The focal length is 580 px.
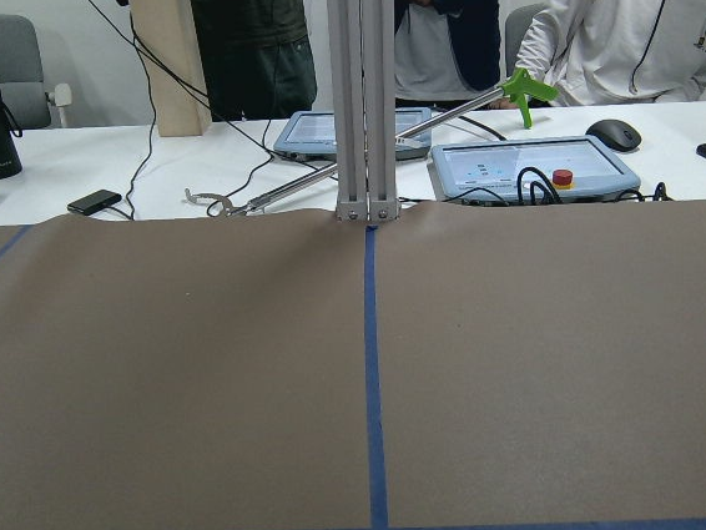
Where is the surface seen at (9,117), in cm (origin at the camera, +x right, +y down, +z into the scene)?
(-64.1, -27.5, 107.8)

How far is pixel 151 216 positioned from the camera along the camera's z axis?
36.15 inches

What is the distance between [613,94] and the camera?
1.54m

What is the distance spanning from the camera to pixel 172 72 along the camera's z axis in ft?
3.83

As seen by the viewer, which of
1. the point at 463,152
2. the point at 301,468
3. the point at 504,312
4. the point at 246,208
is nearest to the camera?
the point at 301,468

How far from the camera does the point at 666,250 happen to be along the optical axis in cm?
55.9

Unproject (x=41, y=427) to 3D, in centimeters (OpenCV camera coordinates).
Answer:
(-21.8, 11.4, 41.0)

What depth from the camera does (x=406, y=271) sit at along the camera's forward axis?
0.55 metres

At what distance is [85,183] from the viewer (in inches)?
40.79

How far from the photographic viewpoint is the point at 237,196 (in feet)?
3.18

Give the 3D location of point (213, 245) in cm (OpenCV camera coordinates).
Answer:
(-14.8, -2.1, 61.6)

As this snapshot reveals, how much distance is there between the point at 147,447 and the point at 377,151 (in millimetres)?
353

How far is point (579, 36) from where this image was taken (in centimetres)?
159.6

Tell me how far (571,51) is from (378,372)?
4.863ft

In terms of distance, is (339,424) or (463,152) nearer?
(339,424)

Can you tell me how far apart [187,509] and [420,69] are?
151.9 centimetres

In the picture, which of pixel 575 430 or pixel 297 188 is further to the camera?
pixel 297 188

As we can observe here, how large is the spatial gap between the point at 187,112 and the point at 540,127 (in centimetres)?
73.6

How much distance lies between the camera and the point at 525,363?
0.44 meters

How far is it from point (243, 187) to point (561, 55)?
3.709ft

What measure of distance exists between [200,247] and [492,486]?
39.2 centimetres

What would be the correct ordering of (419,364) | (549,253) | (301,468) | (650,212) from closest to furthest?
(301,468), (419,364), (549,253), (650,212)

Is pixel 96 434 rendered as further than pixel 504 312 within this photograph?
No
